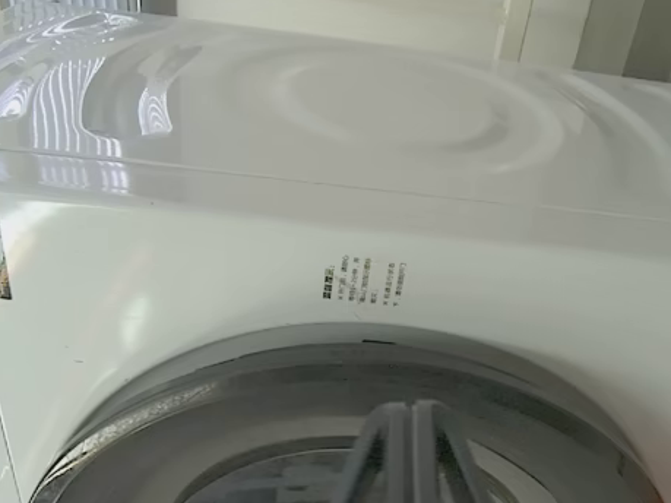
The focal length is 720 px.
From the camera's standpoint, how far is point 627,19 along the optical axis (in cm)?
114.1

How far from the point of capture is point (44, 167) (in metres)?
0.43

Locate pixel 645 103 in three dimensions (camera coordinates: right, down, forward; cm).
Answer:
(32.1, -15.3, 76.0)

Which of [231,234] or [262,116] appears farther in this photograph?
[262,116]

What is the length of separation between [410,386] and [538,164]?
0.21 meters

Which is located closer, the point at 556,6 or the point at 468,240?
the point at 468,240

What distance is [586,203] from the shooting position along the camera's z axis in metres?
0.47

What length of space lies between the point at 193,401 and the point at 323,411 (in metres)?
0.08

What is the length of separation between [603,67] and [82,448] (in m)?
1.07

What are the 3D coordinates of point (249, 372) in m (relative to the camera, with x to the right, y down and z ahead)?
(-0.050, 0.069, 0.406)

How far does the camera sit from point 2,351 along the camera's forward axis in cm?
44.8

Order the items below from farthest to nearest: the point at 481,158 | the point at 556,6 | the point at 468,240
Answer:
the point at 556,6
the point at 481,158
the point at 468,240

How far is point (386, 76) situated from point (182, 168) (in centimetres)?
31.7

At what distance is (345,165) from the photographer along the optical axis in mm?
480

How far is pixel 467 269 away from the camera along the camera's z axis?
0.41 metres

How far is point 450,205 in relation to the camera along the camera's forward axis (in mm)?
439

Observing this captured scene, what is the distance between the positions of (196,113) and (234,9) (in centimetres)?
81.5

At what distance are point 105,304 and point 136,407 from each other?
0.204 feet

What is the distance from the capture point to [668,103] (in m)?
0.78

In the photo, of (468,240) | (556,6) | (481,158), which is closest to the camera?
(468,240)

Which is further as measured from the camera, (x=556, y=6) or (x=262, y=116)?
(x=556, y=6)

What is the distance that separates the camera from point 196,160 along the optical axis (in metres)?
0.46

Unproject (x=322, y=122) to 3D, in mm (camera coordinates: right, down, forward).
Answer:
(-10, -93, 556)
